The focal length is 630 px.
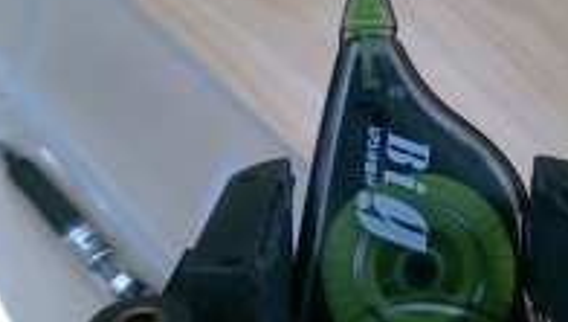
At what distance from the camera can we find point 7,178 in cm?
26.9

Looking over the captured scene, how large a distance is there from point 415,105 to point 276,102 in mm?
196

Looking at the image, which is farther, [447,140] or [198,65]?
[198,65]

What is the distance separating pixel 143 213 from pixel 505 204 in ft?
0.632

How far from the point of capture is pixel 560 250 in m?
0.079

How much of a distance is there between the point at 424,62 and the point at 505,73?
39mm

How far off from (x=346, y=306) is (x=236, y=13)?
24.7 centimetres

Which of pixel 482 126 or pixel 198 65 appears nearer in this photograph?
pixel 482 126

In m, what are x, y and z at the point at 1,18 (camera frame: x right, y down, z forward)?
(-0.121, -0.061, 0.287)

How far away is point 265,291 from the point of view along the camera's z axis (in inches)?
2.91

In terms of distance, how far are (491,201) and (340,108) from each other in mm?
25

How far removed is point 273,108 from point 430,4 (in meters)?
0.101

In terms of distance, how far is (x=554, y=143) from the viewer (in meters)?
0.268

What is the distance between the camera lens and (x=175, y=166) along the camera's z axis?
268 mm

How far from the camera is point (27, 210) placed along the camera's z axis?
26.1 cm

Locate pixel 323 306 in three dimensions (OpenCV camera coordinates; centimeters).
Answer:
(0.6, 2.0, 8.7)

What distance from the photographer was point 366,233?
0.286 ft

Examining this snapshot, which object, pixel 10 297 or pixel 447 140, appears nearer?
pixel 447 140

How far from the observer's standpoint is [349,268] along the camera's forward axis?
87 mm

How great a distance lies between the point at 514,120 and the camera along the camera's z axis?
0.274 metres

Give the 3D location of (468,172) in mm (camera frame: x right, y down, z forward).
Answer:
(26, 2, 87)

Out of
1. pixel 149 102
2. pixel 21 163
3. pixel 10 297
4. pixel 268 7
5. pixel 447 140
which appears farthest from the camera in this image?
pixel 268 7

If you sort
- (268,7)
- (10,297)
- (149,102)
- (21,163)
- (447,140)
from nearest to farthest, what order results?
(447,140), (10,297), (21,163), (149,102), (268,7)
